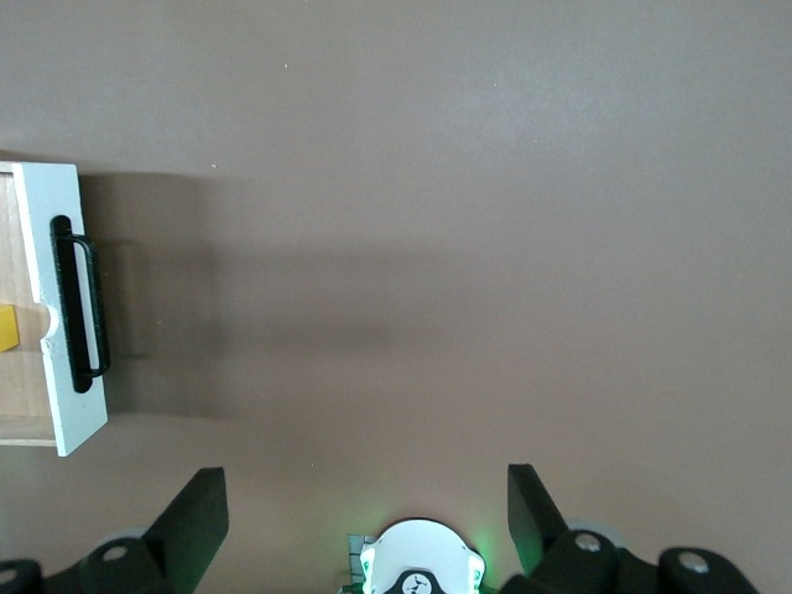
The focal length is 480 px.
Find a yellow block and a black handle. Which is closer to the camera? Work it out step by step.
Yellow block: at (9, 334), depth ≈ 55.7 cm
Black handle: at (64, 240), depth ≈ 50.6 cm
Compare the depths: 50.6 < 55.7
Closer: black handle
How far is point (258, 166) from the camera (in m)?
0.605
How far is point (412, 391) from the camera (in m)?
0.664
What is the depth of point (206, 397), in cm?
70.6
